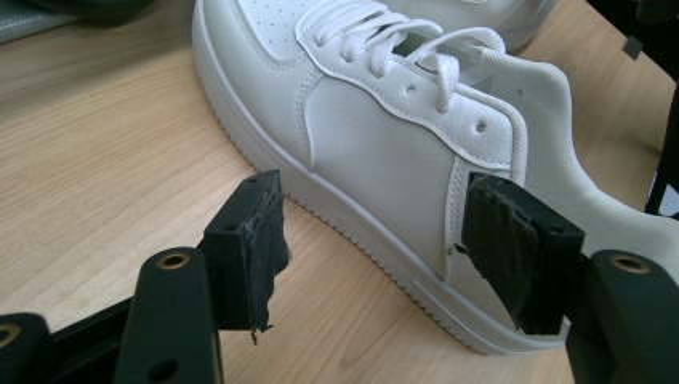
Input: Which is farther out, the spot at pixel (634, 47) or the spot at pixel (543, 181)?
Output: the spot at pixel (634, 47)
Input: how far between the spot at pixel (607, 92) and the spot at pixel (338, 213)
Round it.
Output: 14 inches
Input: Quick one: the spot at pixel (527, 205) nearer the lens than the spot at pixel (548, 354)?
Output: yep
